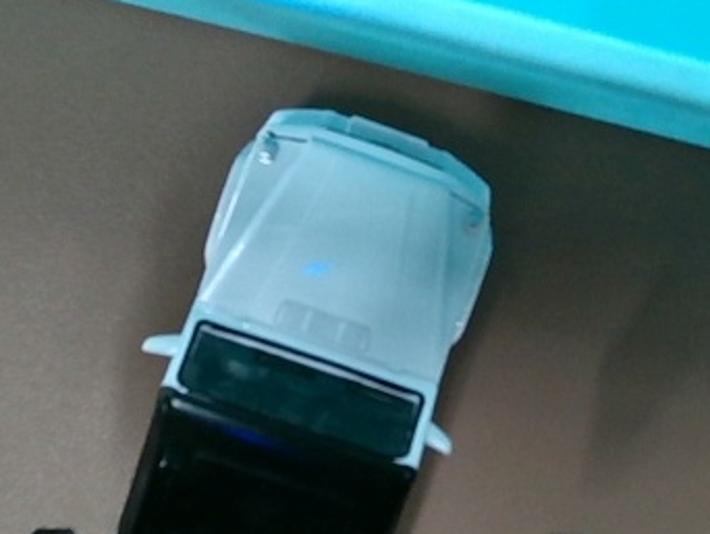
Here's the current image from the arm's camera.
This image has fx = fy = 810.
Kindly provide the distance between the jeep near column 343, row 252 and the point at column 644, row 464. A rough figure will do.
85 mm
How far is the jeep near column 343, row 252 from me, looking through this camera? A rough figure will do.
143 mm
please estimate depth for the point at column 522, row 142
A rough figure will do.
168 mm
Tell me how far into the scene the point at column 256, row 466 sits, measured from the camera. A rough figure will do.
133 mm
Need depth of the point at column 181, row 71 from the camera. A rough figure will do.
165 mm
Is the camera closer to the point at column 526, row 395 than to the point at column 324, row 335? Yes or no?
No
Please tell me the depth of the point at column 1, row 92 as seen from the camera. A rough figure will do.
166 mm
